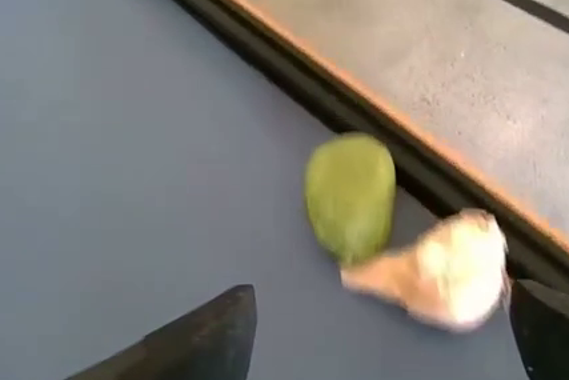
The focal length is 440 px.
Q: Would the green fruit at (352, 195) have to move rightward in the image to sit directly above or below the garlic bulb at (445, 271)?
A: Yes.
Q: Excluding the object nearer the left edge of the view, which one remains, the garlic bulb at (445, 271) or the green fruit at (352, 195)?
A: The garlic bulb.
